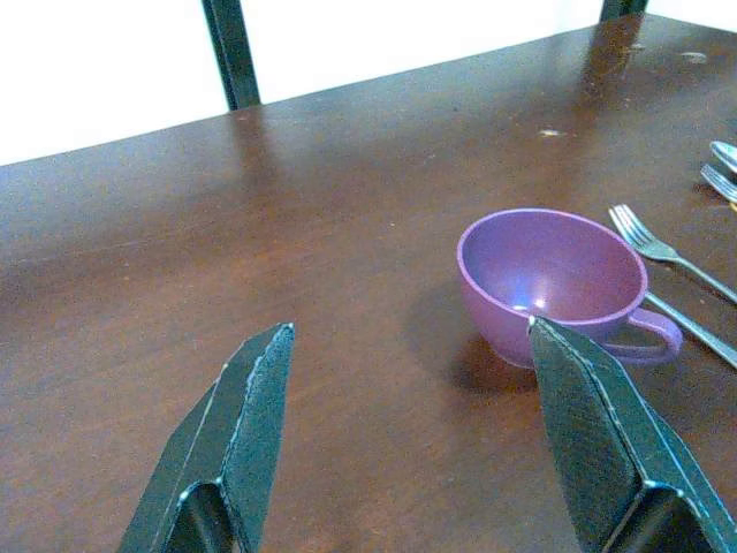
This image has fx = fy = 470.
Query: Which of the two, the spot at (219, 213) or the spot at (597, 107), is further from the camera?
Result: the spot at (597, 107)
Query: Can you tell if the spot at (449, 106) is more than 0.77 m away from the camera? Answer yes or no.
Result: no
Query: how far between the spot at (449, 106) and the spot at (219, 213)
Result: 0.318 m
